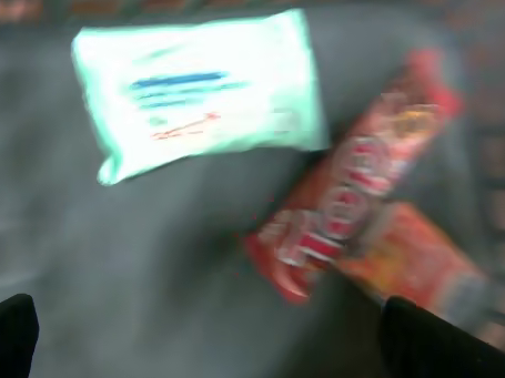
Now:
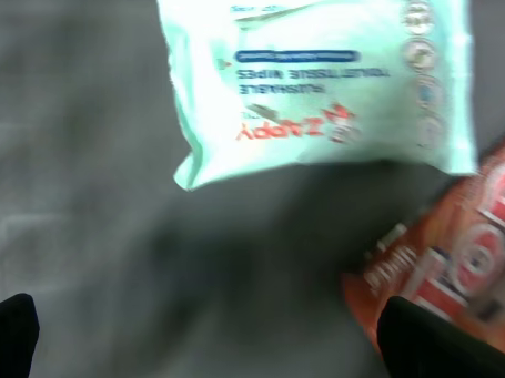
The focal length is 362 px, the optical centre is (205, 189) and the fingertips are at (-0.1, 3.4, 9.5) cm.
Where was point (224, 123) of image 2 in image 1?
[132, 132]
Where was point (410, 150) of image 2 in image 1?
[276, 136]
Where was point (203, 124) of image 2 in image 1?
[118, 134]
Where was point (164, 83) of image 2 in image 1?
[81, 113]
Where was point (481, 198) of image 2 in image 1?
[336, 167]
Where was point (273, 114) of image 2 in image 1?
[163, 123]
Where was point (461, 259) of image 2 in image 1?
[327, 214]
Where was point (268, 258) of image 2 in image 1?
[184, 230]
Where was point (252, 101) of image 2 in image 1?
[145, 116]
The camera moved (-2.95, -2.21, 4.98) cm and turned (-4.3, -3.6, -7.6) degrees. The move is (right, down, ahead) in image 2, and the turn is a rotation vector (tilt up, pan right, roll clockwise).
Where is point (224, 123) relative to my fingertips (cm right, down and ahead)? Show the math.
Same point in image 1: (132, 132)
Lens distortion: small
Without the rotation = (132, 132) rotated by (4.3, 3.6, 7.6) degrees = (164, 97)
Disparity in x = 164 - 224 = -60 px
Pixels from centre = 164 - 205 = -41 px
Depth = (focal length * move right - pixels from centre * move ahead) / disparity = (362 * (-2.95) - (-41) * 4.98) / (-60) = (-1067.9 - (-204.18)) / (-60) = -863.72 / (-60) = 14.4 cm
Right of the camera = (x - centre x) * depth / focal length = (224 - 205) * 14.4 / 362 = 0.8 cm
Down from the camera = (y - centre y) * depth / focal length = (123 - 189) * 14.4 / 362 = -2.6 cm
Offset = (right, down, depth) - fingertips = (0.8, -2.6, 14.4) - (-0.1, 3.4, 9.5) = (0.9, -6.0, 4.9) cm
Would closing now pinch that exact spot? no
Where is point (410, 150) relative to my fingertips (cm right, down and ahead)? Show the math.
Same point in image 1: (276, 136)
Lens distortion: small
Without the rotation = (276, 136) rotated by (4.3, 3.6, 7.6) degrees = (309, 119)
Disparity in x = 309 - 410 = -101 px
Pixels from centre = 309 - 205 = 104 px
Depth = (focal length * move right - pixels from centre * move ahead) / disparity = (362 * (-2.95) - 104 * 4.98) / (-101) = (-1067.9 - 517.92) / (-101) = -1585.82 / (-101) = 15.7 cm
Right of the camera = (x - centre x) * depth / focal length = (410 - 205) * 15.7 / 362 = 8.9 cm
Down from the camera = (y - centre y) * depth / focal length = (150 - 189) * 15.7 / 362 = -1.7 cm
Offset = (right, down, depth) - fingertips = (8.9, -1.7, 15.7) - (-0.1, 3.4, 9.5) = (9.0, -5.1, 6.2) cm
Would closing now pinch that exact spot? no
